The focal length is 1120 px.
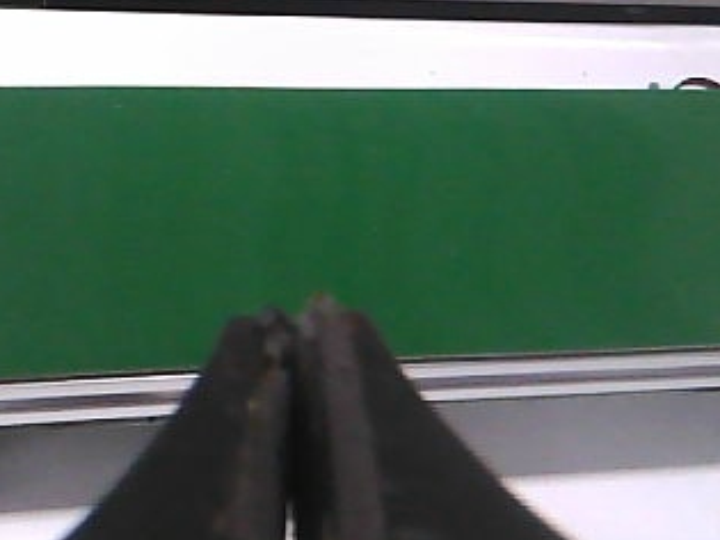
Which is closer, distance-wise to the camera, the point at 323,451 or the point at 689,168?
the point at 323,451

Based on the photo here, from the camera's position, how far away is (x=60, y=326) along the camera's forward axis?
14.58 inches

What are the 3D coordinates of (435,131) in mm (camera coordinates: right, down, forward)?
(32, -58, 474)

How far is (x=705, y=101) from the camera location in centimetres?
51.9

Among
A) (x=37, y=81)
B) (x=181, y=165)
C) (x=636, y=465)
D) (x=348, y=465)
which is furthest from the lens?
(x=37, y=81)

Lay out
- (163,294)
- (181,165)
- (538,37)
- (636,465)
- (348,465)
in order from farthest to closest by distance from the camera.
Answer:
(538,37), (636,465), (181,165), (163,294), (348,465)

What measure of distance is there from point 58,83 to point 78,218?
18.5 cm

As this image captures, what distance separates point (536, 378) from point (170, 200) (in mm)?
148

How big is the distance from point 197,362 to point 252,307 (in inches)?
1.20

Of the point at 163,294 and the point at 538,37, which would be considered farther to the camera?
the point at 538,37

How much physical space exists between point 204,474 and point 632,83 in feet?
1.975

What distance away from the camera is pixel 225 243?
410mm

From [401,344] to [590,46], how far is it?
1.138 ft

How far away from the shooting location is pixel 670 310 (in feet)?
1.390

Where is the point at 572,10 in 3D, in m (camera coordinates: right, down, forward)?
(0.132, -0.160, 0.689)

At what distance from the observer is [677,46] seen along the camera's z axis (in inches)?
27.11

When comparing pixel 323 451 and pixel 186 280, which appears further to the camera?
pixel 186 280

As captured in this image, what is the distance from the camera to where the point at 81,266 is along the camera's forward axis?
0.390 metres

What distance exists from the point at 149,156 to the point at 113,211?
0.034m

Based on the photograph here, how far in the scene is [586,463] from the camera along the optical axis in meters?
0.459

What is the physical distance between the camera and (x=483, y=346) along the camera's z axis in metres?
0.397

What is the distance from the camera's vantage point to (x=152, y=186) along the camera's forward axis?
424mm

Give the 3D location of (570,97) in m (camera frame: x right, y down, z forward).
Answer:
(0.095, -0.078, 0.506)
